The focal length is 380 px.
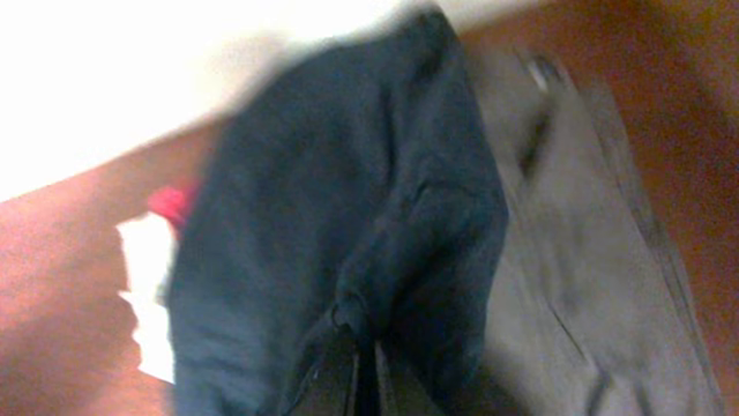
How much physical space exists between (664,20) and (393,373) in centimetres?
40.9

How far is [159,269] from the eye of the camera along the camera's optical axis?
0.336 m

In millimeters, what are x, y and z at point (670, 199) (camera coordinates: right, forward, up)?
(228, 278, 6)

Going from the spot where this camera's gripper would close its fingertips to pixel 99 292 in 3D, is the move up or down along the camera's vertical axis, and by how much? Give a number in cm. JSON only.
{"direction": "down", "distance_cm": 4.6}

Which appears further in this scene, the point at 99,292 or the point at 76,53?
the point at 99,292

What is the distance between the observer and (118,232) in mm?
367

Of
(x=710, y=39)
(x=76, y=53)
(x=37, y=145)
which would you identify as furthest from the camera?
(x=37, y=145)

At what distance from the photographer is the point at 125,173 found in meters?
0.387

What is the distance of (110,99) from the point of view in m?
0.332

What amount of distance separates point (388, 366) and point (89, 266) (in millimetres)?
402

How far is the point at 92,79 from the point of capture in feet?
1.008

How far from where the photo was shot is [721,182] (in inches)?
10.84

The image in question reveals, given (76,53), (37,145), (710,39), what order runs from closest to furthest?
(76,53) → (710,39) → (37,145)

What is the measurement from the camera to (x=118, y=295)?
0.346 meters

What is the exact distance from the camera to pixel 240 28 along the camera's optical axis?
0.302 m

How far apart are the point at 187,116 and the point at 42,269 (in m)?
0.211

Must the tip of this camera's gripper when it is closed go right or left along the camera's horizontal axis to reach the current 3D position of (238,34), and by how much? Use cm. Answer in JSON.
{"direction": "left", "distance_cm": 10.5}

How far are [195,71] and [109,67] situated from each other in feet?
0.213

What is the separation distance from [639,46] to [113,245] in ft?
1.689

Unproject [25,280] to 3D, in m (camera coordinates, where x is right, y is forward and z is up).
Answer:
(-0.340, 0.371, -0.073)

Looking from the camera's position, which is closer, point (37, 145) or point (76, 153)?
point (37, 145)

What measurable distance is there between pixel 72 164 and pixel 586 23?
53.2cm

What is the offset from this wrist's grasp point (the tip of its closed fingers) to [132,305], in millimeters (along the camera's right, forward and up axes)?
(-214, 245, -55)

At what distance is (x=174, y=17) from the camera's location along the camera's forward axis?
27.8 centimetres

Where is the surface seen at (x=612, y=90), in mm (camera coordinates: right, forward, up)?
(207, 312, 98)

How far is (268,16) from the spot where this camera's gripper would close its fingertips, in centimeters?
28.8
